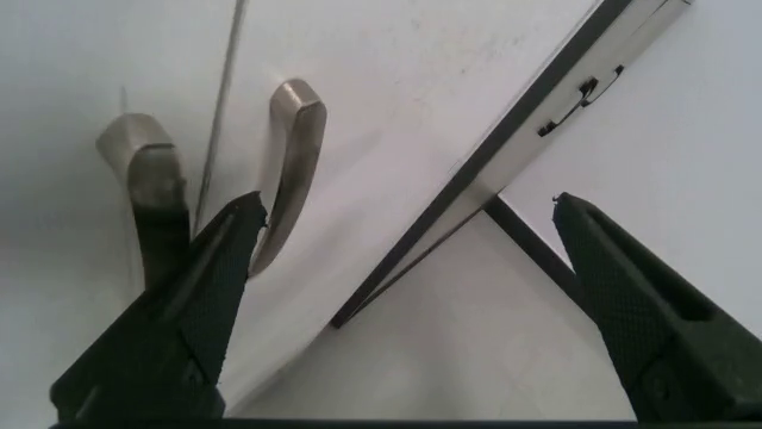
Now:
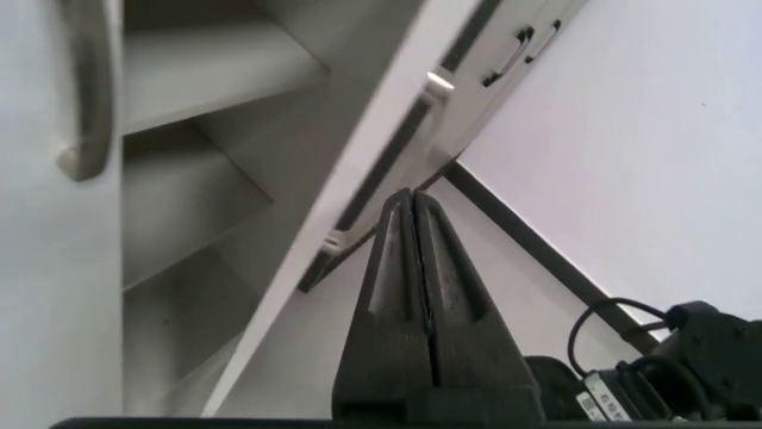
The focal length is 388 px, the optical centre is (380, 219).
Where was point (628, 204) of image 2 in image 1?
[684, 259]
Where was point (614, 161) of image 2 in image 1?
[673, 213]
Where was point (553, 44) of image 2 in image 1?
[613, 86]
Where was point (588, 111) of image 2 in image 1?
[647, 158]
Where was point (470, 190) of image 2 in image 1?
[511, 227]
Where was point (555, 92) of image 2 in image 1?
[611, 136]
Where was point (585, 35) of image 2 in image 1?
[648, 79]
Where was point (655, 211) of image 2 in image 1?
[716, 270]
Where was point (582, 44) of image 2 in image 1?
[645, 89]
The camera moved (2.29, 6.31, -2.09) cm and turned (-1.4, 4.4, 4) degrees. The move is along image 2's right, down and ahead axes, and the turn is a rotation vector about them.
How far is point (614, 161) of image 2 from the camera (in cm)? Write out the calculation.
Same point in image 1: (673, 213)
Lens distortion: small
Corrected for the turn = (673, 213) rotated by (1.4, -4.4, -4) degrees = (628, 186)
Shift in y = 186 − 161 = 25 px
Pixels from centre = 186 − 219 = -33 px
Depth = (focal length × move down − pixels from centre × move ahead) / shift = (388 × 6.31 − (-33) × (-2.09)) / 25 = (2448.28 − 68.97) / 25 = 2379.31 / 25 = 95.2 cm
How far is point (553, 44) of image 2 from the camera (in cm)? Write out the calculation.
Same point in image 1: (613, 86)
Lens distortion: small
Corrected for the turn = (613, 86) rotated by (1.4, -4.4, -4) degrees = (566, 67)
Shift in y = 67 − 44 = 23 px
Pixels from centre = 67 − 219 = -152 px
Depth = (focal length × move down − pixels from centre × move ahead) / shift = (388 × 6.31 − (-152) × (-2.09)) / 23 = (2448.28 − 317.68) / 23 = 2130.6 / 23 = 92.6 cm
